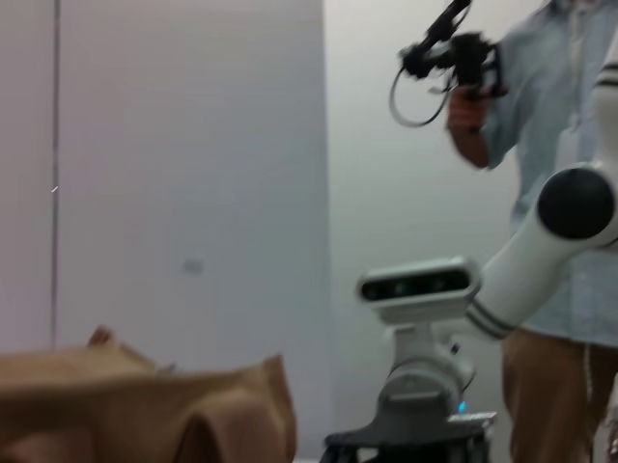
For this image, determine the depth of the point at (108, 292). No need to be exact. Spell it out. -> eight hundred seventy-six millimetres
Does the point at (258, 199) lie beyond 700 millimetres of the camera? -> yes
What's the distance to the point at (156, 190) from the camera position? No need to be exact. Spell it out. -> eight hundred eighty-three millimetres
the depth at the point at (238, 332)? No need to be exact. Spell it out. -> eight hundred sixty-seven millimetres
